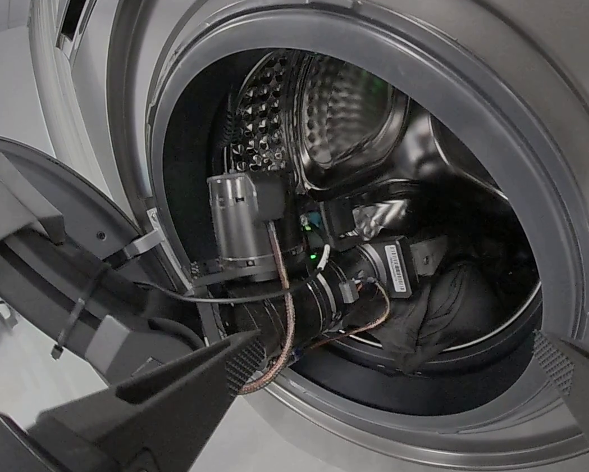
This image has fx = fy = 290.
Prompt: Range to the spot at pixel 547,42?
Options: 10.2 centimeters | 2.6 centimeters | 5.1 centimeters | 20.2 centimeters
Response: 5.1 centimeters

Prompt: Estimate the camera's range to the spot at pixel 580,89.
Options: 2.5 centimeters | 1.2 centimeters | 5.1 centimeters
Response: 5.1 centimeters

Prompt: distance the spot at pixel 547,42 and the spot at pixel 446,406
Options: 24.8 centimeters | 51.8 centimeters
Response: 24.8 centimeters

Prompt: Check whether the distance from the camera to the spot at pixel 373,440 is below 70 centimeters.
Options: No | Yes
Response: Yes

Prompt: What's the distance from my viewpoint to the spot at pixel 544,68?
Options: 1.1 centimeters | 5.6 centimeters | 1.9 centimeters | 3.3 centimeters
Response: 5.6 centimeters

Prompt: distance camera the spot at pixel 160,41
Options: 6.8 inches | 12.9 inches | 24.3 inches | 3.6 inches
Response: 6.8 inches

